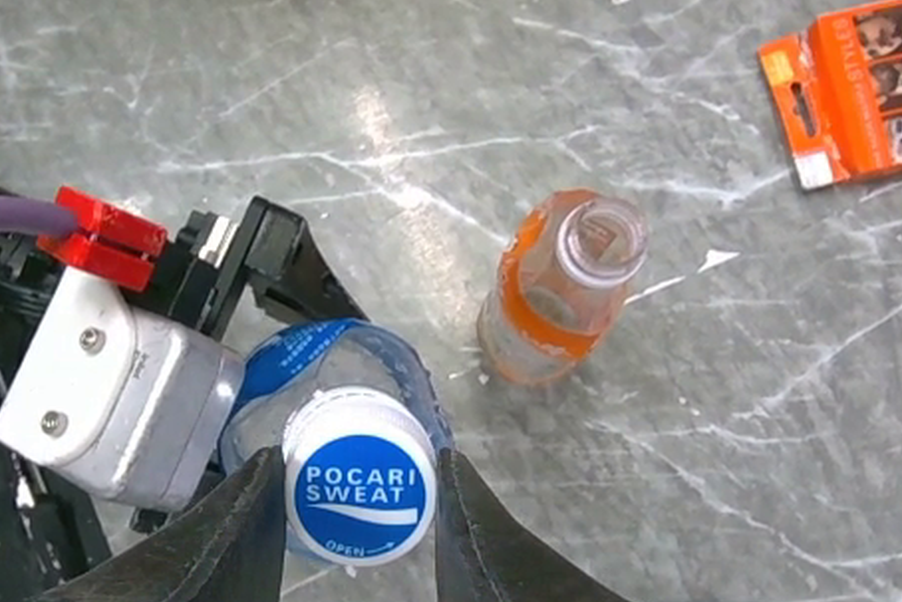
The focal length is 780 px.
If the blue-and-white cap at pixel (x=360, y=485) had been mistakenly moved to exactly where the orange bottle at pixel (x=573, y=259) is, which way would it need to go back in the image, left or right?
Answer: left
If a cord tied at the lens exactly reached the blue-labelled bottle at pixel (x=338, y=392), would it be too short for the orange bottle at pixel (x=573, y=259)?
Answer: yes
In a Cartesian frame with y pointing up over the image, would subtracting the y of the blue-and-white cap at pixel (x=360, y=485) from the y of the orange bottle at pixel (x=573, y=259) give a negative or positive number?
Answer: positive
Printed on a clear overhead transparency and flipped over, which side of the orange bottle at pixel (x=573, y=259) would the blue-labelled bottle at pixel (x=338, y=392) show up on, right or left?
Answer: right
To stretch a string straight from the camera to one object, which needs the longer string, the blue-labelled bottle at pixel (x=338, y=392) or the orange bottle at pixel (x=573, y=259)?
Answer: the orange bottle
